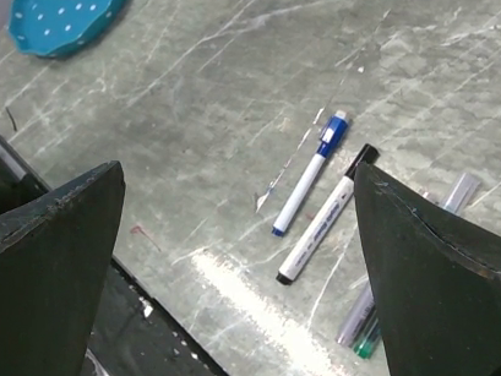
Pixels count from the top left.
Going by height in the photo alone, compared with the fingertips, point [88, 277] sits lower.
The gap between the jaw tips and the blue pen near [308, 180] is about 0.235m.
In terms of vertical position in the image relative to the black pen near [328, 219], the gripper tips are further up.
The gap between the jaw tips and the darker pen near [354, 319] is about 0.223m.
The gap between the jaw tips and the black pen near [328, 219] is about 0.227m.
